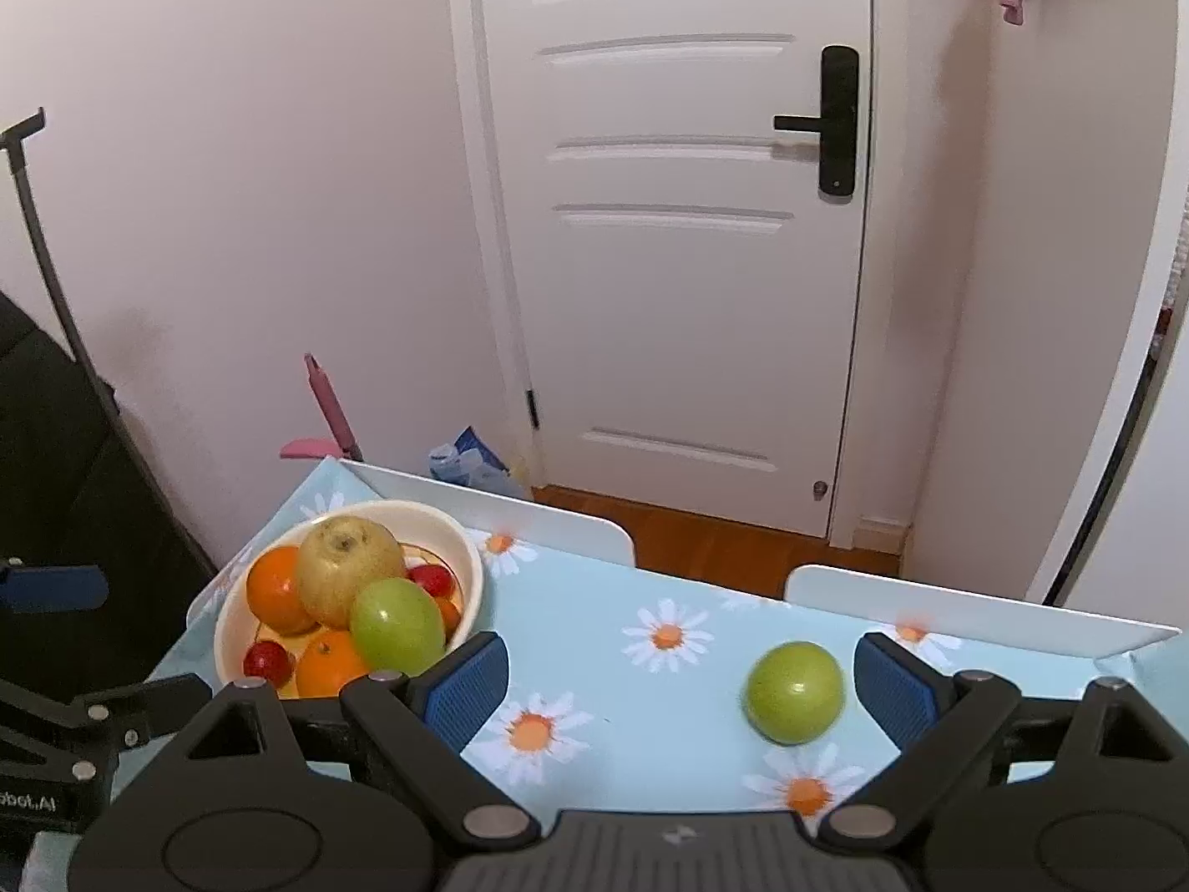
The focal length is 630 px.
Operator: Camera distance of the table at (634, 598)?
Robot: Approx. 39.8 centimetres.
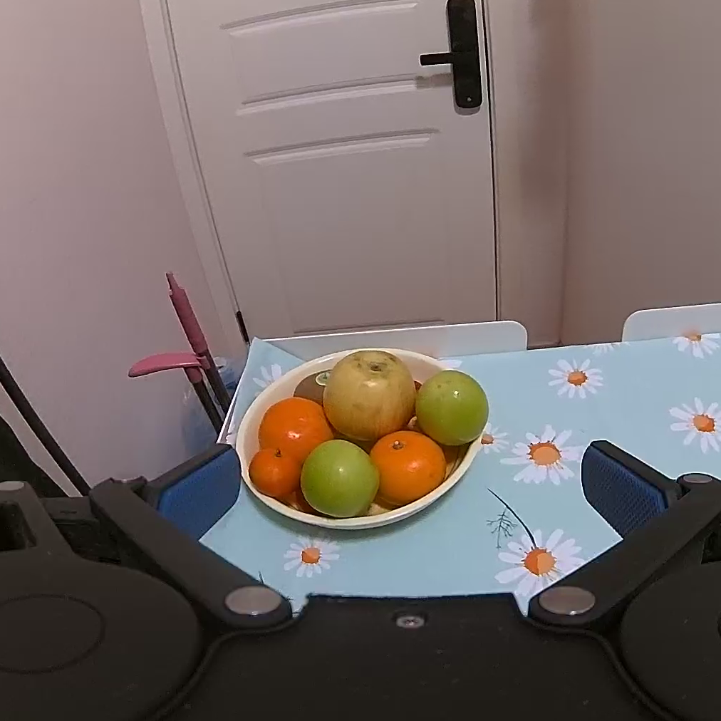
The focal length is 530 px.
Operator: Camera distance of the yellow-brown pear?
Robot: Approx. 38.3 centimetres.
